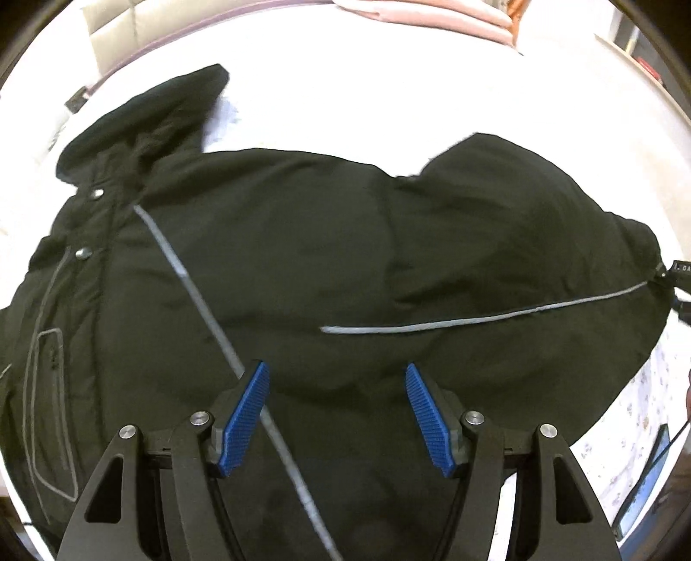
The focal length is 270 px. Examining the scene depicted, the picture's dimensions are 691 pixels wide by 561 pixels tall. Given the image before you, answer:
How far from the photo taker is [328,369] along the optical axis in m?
0.14

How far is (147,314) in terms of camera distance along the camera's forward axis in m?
0.15

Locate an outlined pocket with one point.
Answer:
(50, 410)

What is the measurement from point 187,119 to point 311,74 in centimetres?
18.9

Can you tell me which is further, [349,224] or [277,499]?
[349,224]

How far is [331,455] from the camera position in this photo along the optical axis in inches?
5.25

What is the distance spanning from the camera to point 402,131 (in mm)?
247

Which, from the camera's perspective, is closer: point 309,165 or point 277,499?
point 277,499

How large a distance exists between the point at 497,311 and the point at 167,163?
0.32 metres

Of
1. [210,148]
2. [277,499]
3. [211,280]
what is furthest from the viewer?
[210,148]

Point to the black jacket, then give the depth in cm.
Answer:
[302,242], 16.7 cm

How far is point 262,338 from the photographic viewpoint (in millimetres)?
149

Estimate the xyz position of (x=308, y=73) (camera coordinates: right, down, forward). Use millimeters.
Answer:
(-49, -320, 284)

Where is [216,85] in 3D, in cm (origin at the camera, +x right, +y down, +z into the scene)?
(-14.9, -24.8, 21.6)

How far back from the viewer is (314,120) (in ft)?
0.82

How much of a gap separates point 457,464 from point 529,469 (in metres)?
0.03

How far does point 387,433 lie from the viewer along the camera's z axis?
0.14 m

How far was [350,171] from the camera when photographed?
0.623 ft

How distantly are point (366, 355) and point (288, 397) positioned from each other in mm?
51
